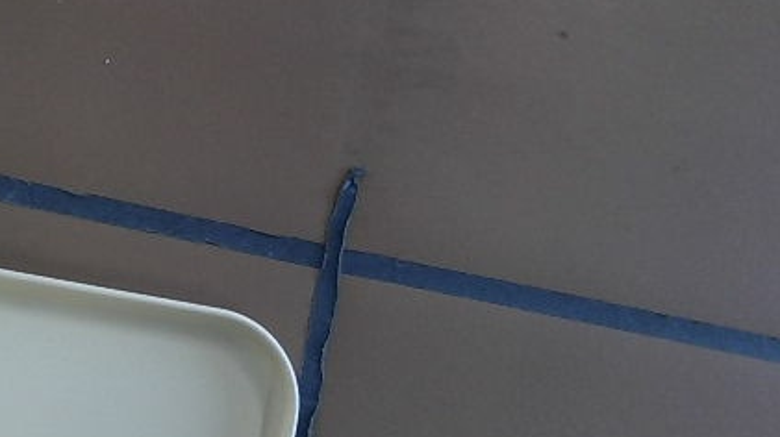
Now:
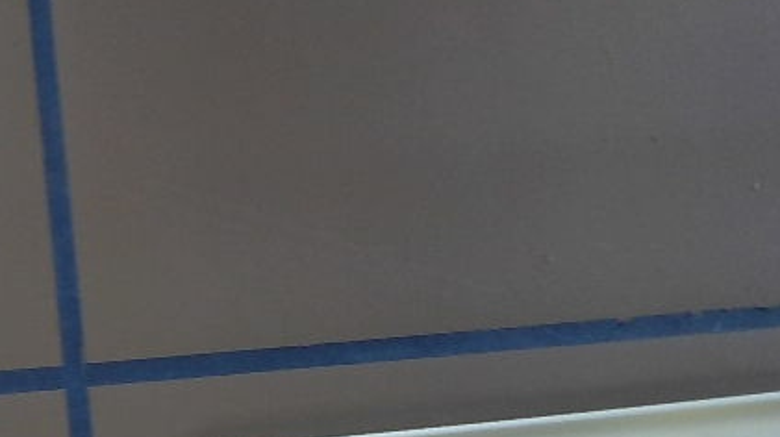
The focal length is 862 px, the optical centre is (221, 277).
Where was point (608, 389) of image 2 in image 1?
out of view
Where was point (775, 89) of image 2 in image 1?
out of view
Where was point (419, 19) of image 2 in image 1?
out of view
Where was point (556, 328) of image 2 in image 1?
out of view
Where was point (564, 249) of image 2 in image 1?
out of view
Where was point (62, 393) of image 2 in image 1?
out of view
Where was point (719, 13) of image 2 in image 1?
out of view
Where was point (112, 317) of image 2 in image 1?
out of view
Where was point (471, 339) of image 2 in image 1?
out of view
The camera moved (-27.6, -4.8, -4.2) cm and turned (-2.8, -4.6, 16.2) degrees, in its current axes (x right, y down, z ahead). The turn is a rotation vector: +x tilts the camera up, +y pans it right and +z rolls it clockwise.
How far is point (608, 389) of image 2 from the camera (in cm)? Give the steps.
In image 1: out of view, so can't triangulate
Depth: about 36.9 cm
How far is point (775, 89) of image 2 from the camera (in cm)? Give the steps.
In image 1: out of view, so can't triangulate
Depth: about 37.7 cm
